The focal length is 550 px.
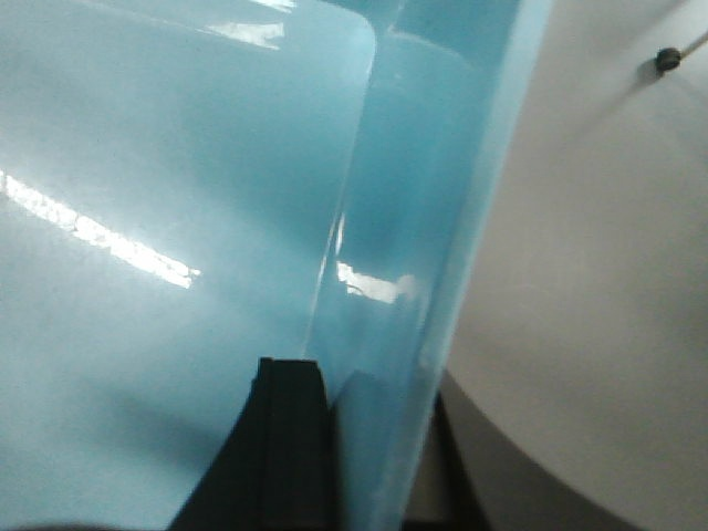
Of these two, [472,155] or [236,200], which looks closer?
[472,155]

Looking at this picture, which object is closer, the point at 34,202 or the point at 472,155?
the point at 472,155

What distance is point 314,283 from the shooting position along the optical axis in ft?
0.631

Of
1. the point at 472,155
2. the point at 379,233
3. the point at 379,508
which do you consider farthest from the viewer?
the point at 379,233

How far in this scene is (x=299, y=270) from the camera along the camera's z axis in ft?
0.625

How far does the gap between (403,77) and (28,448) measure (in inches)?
6.45

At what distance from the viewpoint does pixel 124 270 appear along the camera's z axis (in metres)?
0.174

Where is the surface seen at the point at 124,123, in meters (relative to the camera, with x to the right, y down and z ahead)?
(-0.070, -0.038, 0.169)

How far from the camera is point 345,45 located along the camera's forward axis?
0.602 feet

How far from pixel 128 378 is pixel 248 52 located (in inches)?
4.45

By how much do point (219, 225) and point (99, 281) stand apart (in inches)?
1.61

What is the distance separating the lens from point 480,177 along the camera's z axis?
11.8 cm

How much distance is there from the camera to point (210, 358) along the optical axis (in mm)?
186

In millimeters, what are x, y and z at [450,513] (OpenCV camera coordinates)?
(12, 34, 70)

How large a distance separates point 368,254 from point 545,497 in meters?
0.095

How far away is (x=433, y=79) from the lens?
125mm

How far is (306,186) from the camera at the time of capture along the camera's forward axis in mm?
189

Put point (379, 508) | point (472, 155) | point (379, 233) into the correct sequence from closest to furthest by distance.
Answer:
point (379, 508) < point (472, 155) < point (379, 233)

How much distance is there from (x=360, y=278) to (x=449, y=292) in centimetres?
3.4

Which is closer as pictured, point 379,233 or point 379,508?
point 379,508

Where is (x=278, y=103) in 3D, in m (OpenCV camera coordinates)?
(-0.025, -0.048, 0.183)

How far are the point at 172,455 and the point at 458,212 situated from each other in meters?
0.142

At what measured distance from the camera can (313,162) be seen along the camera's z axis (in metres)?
0.189
